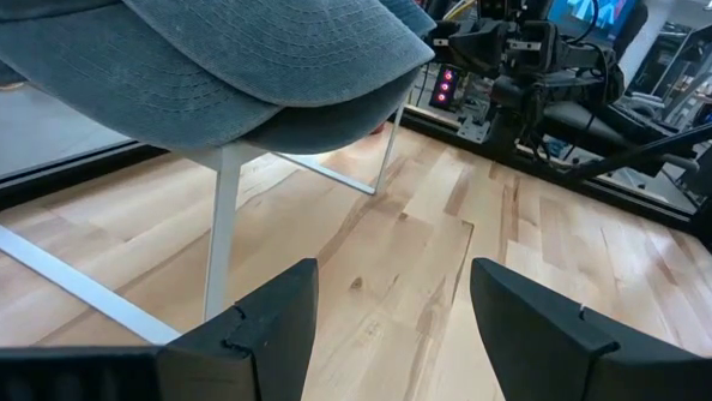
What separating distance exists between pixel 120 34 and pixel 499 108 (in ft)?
2.131

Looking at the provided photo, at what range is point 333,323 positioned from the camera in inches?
11.52

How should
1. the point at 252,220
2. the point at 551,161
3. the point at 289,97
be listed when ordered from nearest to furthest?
the point at 289,97 → the point at 252,220 → the point at 551,161

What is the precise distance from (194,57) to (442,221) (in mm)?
364

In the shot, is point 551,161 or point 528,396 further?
point 551,161

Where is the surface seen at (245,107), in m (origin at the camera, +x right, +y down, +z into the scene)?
(-0.045, -0.037, 0.157)

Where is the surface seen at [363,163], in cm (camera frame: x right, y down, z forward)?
(1.1, -5.2, 56.1)

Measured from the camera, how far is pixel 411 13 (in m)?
0.334

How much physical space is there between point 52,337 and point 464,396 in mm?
266

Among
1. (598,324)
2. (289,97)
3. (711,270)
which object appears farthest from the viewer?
(711,270)

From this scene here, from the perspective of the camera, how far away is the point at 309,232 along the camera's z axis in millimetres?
387

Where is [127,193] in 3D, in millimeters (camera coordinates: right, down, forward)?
(-221, -6, 376)

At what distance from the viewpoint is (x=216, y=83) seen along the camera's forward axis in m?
0.159

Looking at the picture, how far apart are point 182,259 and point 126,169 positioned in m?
0.161

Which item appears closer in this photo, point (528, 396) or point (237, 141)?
point (528, 396)

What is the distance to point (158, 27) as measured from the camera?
150 millimetres

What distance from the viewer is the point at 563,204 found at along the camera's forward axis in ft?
1.932

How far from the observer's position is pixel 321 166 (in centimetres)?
52.7

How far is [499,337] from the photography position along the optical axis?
87 millimetres

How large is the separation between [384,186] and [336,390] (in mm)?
305

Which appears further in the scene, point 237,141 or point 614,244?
point 614,244

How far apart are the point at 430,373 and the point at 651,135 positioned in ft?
2.481

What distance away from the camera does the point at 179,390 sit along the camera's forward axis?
4.0 centimetres
